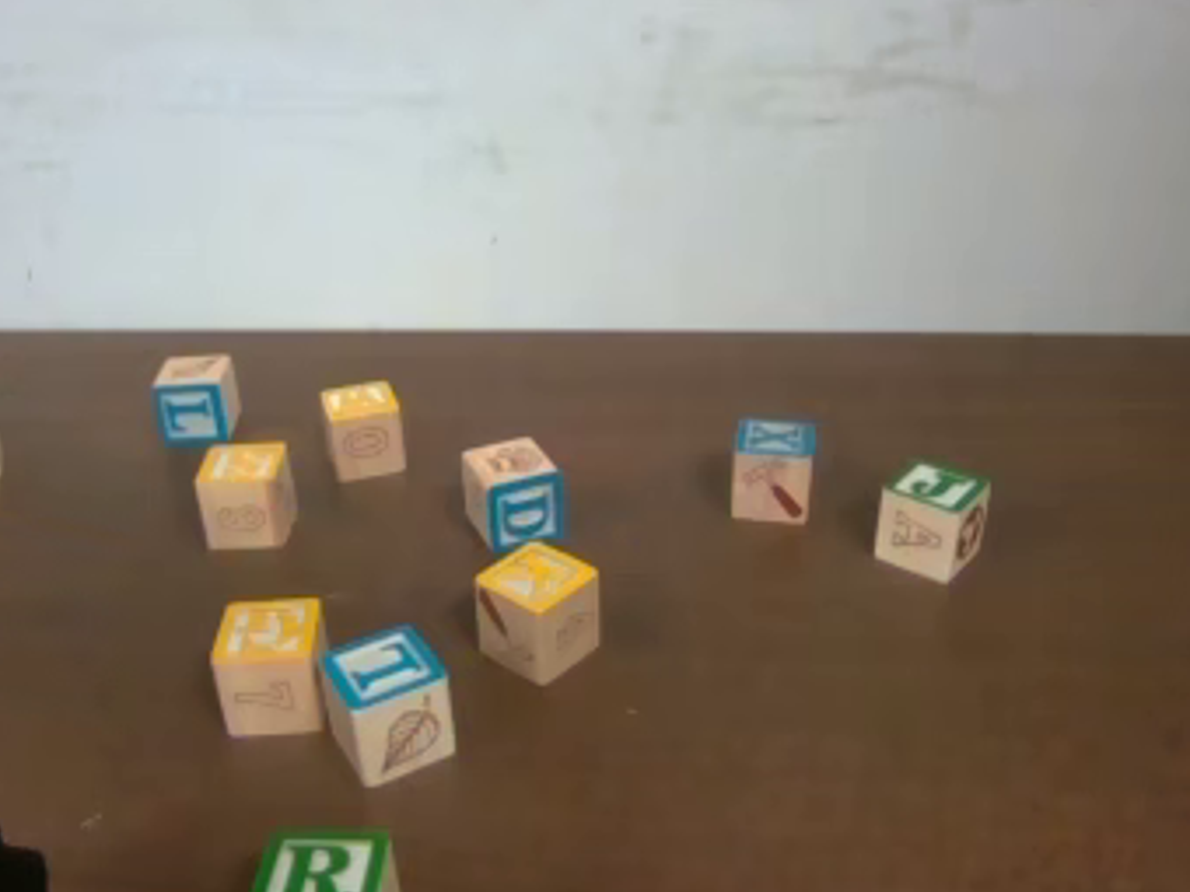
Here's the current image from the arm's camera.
1. Tell me how wide the yellow-faced cube at column 533, row 589 is. Roughly is fine. Write numbers in words.
Four centimetres.
2. What's the camera depth reading for the yellow-faced cube at column 533, row 589? Roughly is fine. Write numbers in words.
Thirty-seven centimetres.
